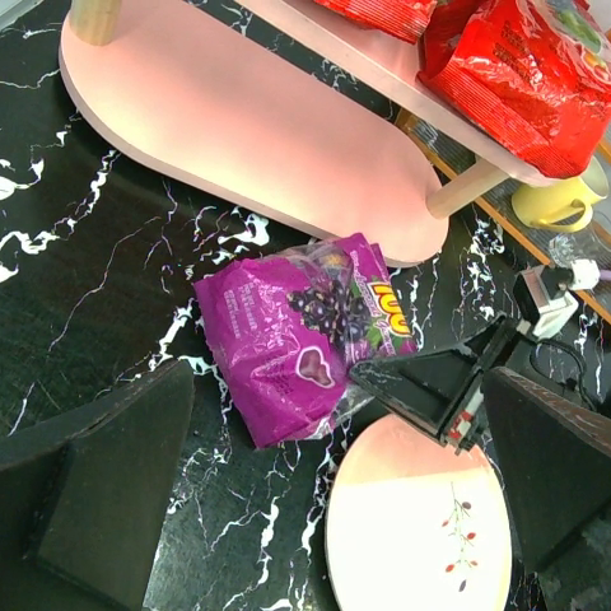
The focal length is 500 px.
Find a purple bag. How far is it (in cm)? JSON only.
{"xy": [302, 337], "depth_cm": 34.1}
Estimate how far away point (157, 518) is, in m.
0.117
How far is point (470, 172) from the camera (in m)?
0.501
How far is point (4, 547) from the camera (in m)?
0.063
